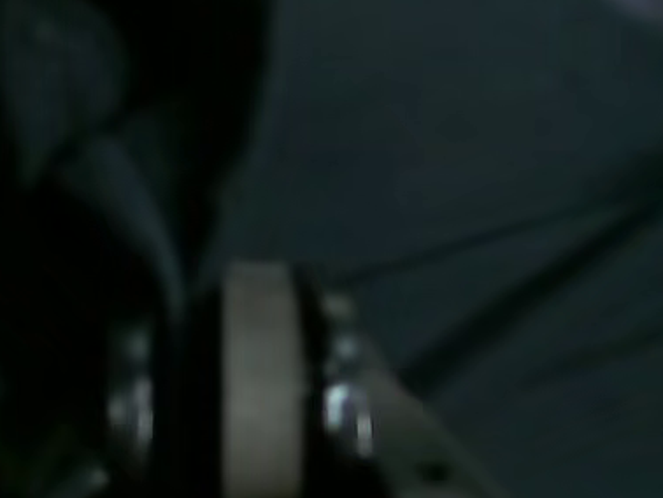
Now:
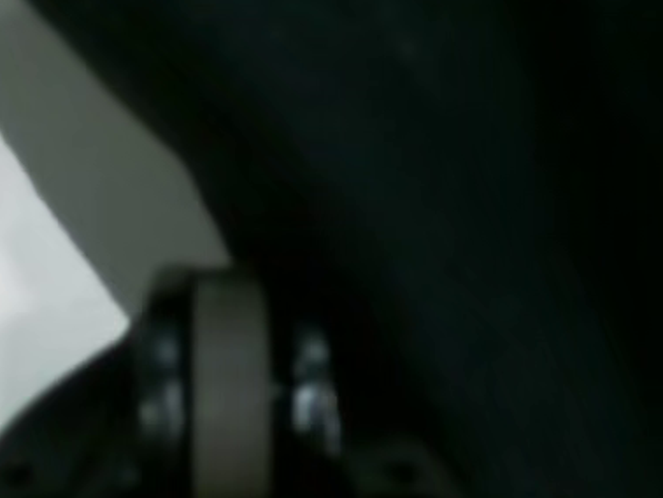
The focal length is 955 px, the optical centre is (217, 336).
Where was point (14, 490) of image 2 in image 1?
on the gripper
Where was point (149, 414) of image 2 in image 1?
on the gripper
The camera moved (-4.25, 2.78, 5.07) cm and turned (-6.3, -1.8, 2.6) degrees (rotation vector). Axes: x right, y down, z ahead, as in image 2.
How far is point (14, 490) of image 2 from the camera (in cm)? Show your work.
Same point in image 1: it moves with the camera, so can't triangulate
Depth: about 8.6 cm
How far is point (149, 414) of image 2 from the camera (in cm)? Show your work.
Same point in image 1: it moves with the camera, so can't triangulate
Depth: about 9.5 cm
